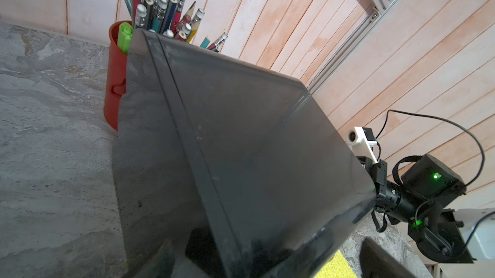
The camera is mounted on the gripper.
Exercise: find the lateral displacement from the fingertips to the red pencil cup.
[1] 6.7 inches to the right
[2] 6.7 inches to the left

[2] 6.7 inches to the left

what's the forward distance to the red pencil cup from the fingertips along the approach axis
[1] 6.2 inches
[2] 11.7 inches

[1] 6.2 inches

